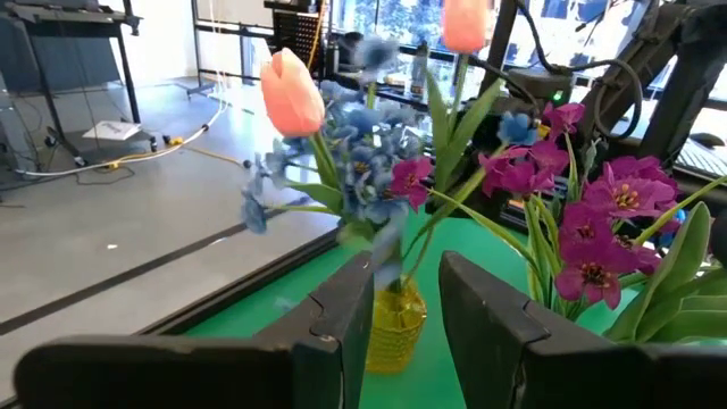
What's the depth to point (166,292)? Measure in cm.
168.3cm
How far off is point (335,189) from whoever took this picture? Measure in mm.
253mm
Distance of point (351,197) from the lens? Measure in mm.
248mm
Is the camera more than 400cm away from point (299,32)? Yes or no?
No
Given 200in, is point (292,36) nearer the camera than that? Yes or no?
Yes
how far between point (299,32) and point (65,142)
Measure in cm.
199.2cm
